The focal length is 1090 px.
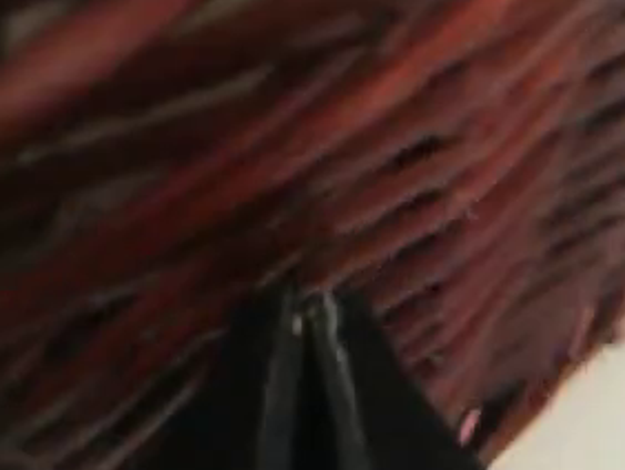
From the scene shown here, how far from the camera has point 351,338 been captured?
105 millimetres

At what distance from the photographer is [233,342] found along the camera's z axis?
104mm

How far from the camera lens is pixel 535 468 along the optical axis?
0.261m

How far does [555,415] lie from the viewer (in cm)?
26.6

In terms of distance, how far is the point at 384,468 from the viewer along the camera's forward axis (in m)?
0.084

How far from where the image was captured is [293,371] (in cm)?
9.9

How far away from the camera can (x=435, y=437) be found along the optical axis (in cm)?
8.9
